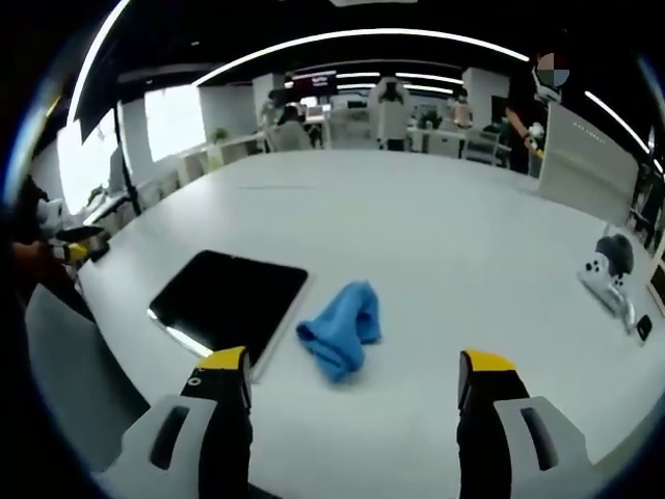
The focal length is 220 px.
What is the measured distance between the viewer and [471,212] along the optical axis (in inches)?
17.07

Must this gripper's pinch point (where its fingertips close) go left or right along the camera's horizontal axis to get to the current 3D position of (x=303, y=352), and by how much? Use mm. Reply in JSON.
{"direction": "left", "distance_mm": 51}

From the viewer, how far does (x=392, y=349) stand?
0.645 ft

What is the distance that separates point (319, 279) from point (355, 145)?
186.7cm

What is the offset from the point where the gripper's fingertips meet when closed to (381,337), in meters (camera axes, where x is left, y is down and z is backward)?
(-0.027, 0.028, -0.081)

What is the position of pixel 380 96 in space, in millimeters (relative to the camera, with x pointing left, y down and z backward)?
(-388, -1691, -1877)

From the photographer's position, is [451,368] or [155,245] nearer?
[451,368]

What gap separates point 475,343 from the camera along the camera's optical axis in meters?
0.19

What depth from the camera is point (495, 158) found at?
219.4 cm

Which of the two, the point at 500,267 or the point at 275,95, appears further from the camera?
the point at 275,95

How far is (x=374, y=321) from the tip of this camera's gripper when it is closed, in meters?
0.09

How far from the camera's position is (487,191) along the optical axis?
0.56 meters

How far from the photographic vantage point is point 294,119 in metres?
2.02

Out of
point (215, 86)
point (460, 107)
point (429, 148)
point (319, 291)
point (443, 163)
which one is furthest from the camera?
point (215, 86)

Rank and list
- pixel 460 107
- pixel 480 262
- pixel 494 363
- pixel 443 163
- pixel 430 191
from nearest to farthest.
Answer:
1. pixel 494 363
2. pixel 480 262
3. pixel 430 191
4. pixel 443 163
5. pixel 460 107

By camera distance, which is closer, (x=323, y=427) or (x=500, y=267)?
(x=323, y=427)

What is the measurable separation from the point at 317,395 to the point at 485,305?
219mm

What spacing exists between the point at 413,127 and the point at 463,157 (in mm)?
836

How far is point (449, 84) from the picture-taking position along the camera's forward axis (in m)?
4.06

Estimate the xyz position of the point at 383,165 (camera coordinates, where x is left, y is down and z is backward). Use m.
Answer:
(-0.146, -0.328, -0.757)

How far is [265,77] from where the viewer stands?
4618 millimetres

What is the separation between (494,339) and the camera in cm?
18.8

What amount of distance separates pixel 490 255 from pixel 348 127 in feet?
6.03

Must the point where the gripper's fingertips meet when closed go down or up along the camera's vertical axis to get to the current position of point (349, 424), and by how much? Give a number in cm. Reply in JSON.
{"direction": "down", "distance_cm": 8.2}

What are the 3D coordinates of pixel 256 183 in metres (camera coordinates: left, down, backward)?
(0.295, -0.238, -0.666)

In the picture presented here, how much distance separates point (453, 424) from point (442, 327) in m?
0.11

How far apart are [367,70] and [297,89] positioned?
3.53 meters
